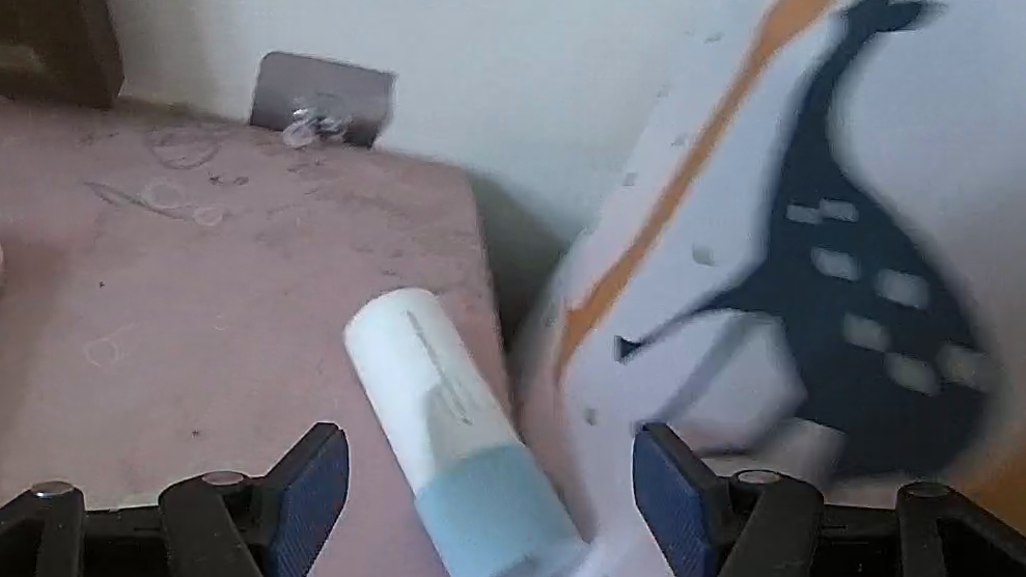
Operator: How far from the wall hook at (324, 103) is the deer-and-tree patterned curtain at (967, 186) (cm)?
Robot: ~25.9 cm
Operator: Can you estimate how long the wall hook at (324, 103) is (cm)?
Robot: Roughly 5.9 cm.
Operator: what's the real distance the pink tabletop at (168, 290) to the light blue cap at (499, 524)
[cm]
Robot: They're about 12.7 cm apart.
